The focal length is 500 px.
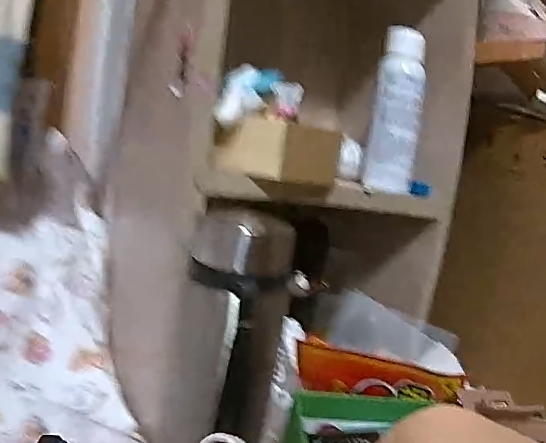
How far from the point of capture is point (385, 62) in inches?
16.28

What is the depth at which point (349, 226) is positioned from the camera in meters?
0.54

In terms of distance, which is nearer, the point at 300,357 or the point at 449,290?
the point at 300,357

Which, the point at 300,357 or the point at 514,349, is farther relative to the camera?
the point at 514,349

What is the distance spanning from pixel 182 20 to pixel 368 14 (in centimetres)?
28.6

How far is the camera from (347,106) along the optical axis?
0.57 meters

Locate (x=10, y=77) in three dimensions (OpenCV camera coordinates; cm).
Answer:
(-21.1, -13.0, 36.2)

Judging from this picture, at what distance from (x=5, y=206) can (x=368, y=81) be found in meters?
0.41

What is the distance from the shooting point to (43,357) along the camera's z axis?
1.385 ft

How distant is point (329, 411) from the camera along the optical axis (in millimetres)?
248

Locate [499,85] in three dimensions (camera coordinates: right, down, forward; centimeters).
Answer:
(24.2, -15.2, 47.8)

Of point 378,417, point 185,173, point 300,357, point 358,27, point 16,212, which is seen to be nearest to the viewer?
point 378,417

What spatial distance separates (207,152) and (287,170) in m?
0.05

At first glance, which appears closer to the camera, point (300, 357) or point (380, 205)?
point (300, 357)

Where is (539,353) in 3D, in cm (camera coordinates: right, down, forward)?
(25.4, 10.8, 40.4)

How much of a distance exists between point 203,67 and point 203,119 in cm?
3.4

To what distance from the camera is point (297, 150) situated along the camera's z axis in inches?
13.23

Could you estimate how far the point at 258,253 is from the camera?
290mm

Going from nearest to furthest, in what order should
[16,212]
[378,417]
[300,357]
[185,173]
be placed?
1. [378,417]
2. [300,357]
3. [185,173]
4. [16,212]

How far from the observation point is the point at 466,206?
1.701ft

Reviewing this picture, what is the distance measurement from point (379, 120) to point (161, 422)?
1.013 feet

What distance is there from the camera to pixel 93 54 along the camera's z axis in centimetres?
55.5

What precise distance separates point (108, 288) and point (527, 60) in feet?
1.55
